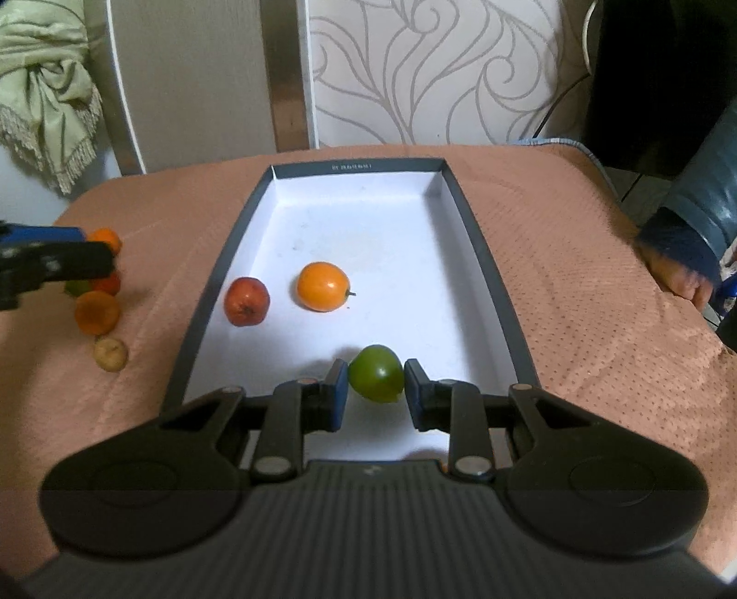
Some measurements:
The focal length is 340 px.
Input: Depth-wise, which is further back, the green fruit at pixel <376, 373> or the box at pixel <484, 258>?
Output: The box.
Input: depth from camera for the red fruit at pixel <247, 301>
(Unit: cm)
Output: 20.1 centimetres.
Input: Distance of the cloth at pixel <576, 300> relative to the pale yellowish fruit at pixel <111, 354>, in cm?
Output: 34.0 centimetres.
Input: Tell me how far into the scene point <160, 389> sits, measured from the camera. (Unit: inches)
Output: 7.1 inches.
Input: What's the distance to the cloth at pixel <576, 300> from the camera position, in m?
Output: 0.232 metres.
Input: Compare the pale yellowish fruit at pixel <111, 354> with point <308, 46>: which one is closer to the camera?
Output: The pale yellowish fruit at pixel <111, 354>.
